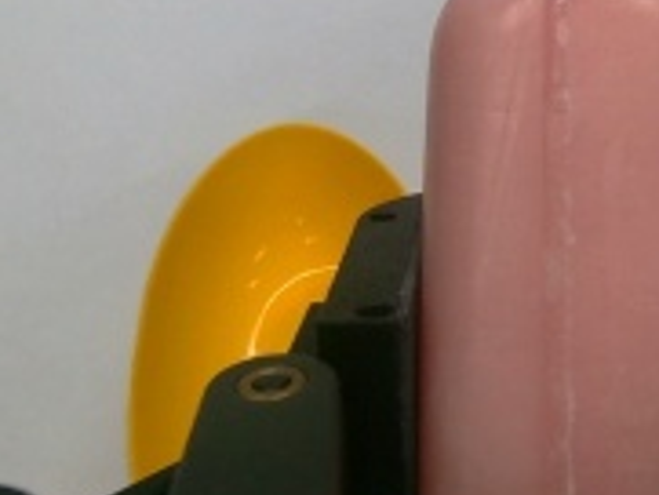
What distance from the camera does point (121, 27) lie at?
0.949 feet

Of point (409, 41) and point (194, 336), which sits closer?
point (194, 336)

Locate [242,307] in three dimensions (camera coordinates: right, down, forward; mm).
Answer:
(-20, 15, 207)

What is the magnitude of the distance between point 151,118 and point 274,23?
5.2 centimetres

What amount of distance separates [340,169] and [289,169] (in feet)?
0.041

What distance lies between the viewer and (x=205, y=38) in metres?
0.283

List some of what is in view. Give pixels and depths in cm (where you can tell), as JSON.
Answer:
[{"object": "pink sausage", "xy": [573, 300]}, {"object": "yellow bowl", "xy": [231, 300], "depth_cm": 20.4}]

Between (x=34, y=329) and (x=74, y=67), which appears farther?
(x=74, y=67)

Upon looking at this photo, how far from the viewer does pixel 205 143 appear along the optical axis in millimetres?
267

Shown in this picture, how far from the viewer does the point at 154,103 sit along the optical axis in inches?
10.85

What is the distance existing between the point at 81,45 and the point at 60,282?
0.084 m

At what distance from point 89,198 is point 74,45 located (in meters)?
0.058

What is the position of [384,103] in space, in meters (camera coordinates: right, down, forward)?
(0.019, -0.047, 0.262)

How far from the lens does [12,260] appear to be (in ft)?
0.860

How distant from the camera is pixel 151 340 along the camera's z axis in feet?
0.608

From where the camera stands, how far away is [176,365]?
191 mm

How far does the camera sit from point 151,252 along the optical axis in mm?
256
